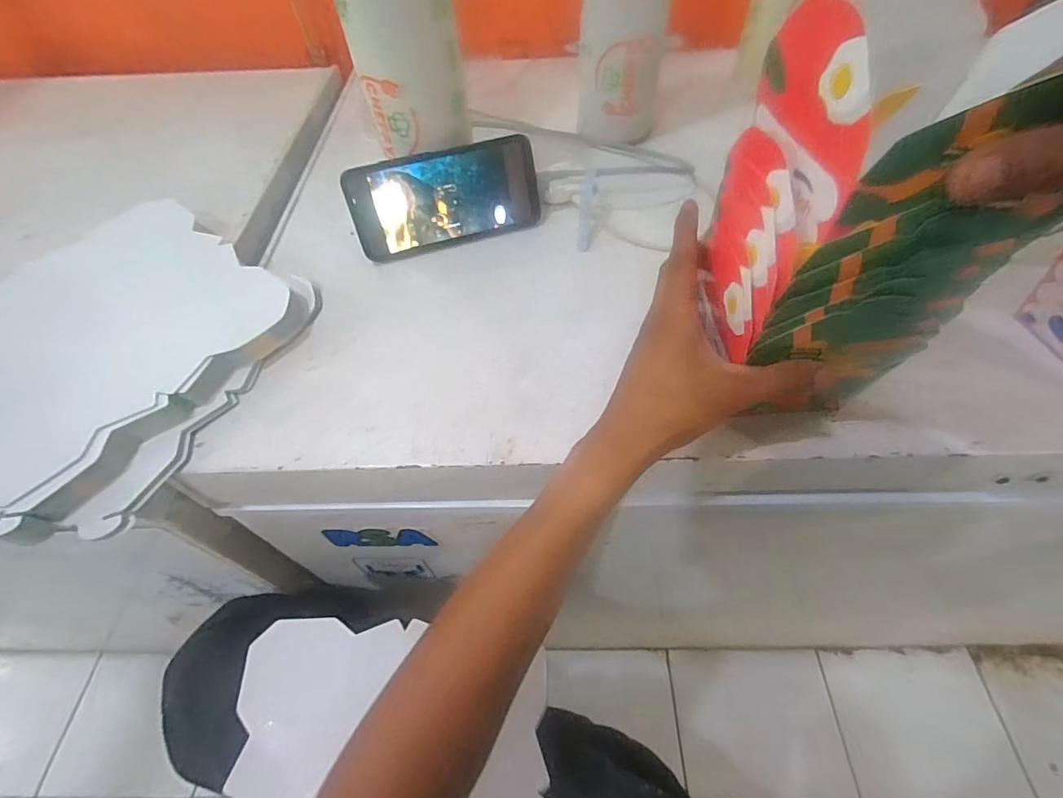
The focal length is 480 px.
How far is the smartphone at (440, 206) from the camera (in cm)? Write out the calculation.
Edge pixels: (351, 218), (536, 174)
Real size across the view ~ 17.5 cm
Size in the image = sqrt((536 - 351)**2 + (218 - 174)**2) = 190 px
Depth = focal length * real size / size in the image = 480 * 17.5 / 190 = 44.2 cm
